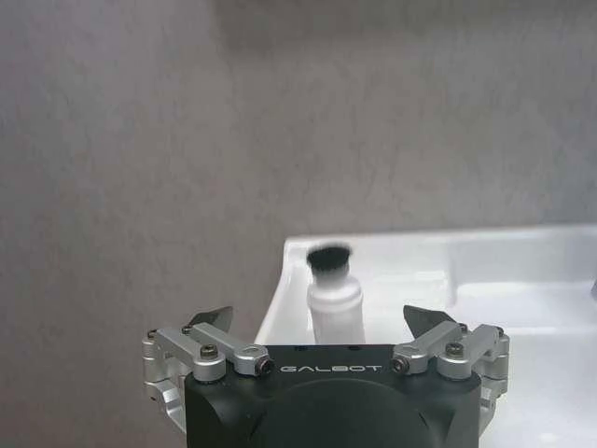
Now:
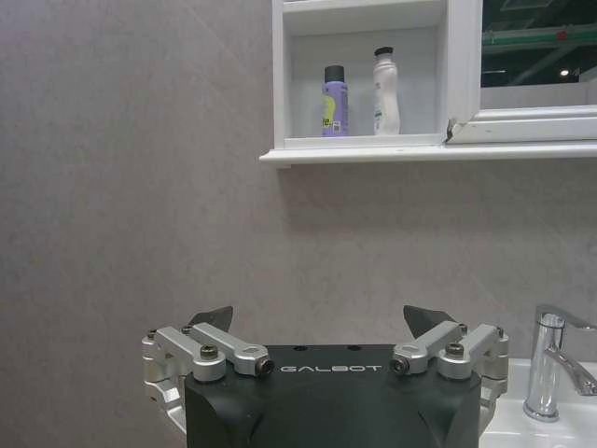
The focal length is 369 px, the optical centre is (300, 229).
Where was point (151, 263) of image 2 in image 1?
[34, 135]
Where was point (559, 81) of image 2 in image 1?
out of view
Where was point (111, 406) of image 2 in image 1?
[36, 333]
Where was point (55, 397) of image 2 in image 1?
out of view
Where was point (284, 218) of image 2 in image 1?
[217, 35]
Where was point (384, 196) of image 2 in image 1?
out of view
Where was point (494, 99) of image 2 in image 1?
out of view
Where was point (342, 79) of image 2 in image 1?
out of view
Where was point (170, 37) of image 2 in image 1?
out of view
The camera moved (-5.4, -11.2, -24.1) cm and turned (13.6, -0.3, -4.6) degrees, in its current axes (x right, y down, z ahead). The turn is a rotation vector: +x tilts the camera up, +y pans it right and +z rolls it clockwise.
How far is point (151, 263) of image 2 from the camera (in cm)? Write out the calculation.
Match in image 1: (34, 135)
Lens distortion: small
With the camera's turn undone = (34, 135) rotated by (-13.6, 0.3, 4.6) degrees = (51, 205)
Shift in x = 51 − 151 = -100 px
Pixels from centre = 51 − 300 = -249 px
Depth = (focal length × move right − pixels from centre × move ahead) / shift = (369 × (-5.4) − (-249) × (-24.1)) / (-100) = (-1992.6 − 6000.9) / (-100) = -7993.5 / (-100) = 79.9 cm
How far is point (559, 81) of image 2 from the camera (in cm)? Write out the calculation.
Match in image 1: out of view, so can't triangulate
Depth by eye ≈ 56.4 cm
